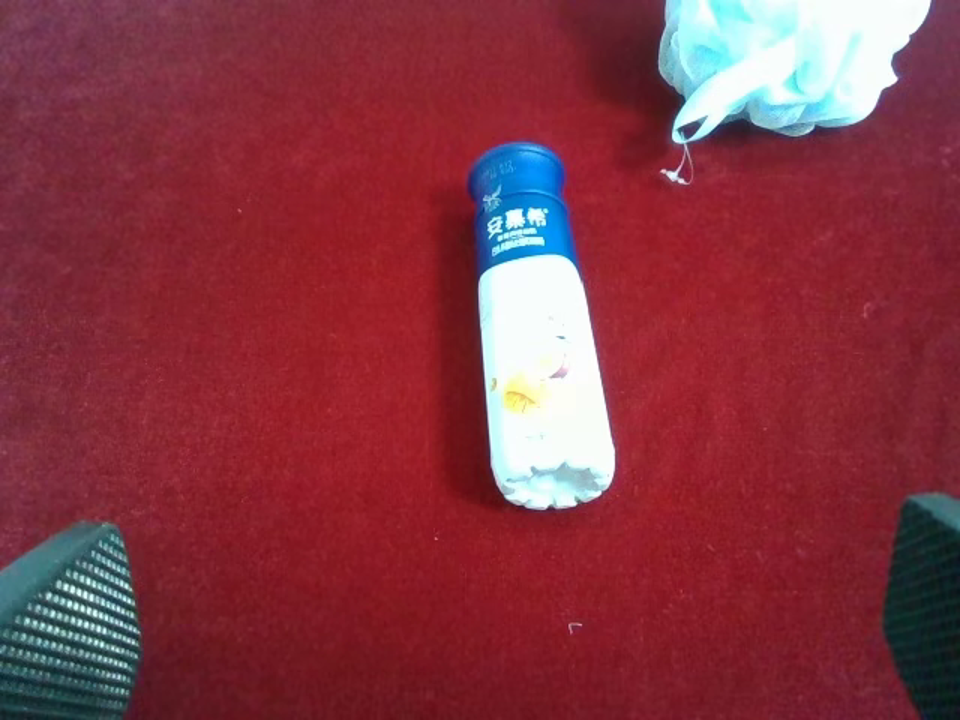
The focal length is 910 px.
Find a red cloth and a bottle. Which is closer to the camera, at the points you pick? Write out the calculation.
Red cloth: at (242, 381), depth ≈ 41.4 cm
Bottle: at (548, 423), depth ≈ 35.6 cm
Depths: 35.6 < 41.4
Answer: bottle
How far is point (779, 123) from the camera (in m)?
0.485
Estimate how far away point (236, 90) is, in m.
0.517
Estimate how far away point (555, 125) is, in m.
0.510
